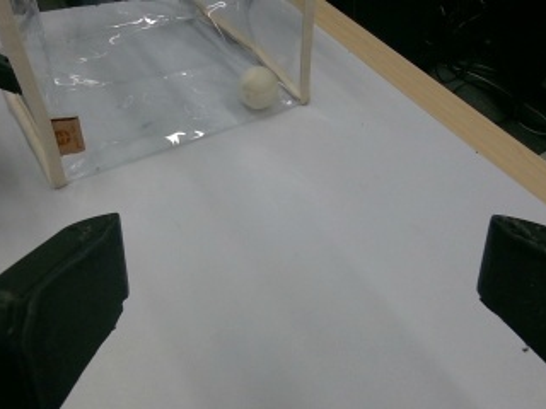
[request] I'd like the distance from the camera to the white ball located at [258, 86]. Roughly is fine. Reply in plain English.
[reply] Relative to the camera, the white ball located at [258, 86] sits at a depth of 35 centimetres.
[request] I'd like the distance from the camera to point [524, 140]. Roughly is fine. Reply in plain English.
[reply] Relative to the camera, point [524, 140] sits at a depth of 141 centimetres.
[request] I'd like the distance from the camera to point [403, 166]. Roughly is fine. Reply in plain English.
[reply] Relative to the camera, point [403, 166] sits at a depth of 35 centimetres.
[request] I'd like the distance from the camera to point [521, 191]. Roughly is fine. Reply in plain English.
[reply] Relative to the camera, point [521, 191] sits at a depth of 34 centimetres.
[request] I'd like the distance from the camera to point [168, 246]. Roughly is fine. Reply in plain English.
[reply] Relative to the camera, point [168, 246] sits at a depth of 26 centimetres.
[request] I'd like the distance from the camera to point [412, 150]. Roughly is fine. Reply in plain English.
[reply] Relative to the camera, point [412, 150] sits at a depth of 36 centimetres.
